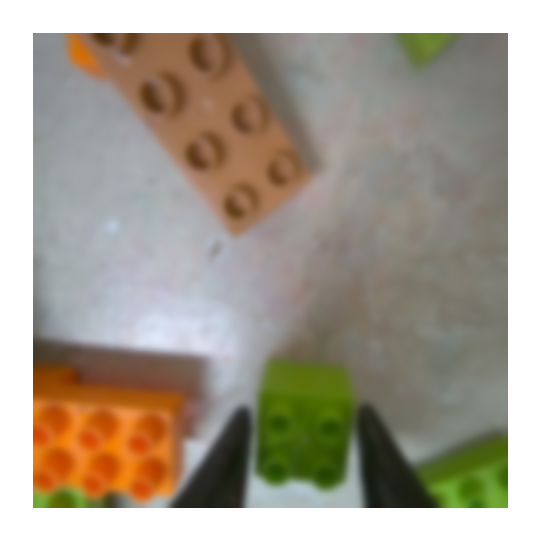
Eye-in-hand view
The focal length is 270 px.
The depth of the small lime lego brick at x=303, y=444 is 3 inches.
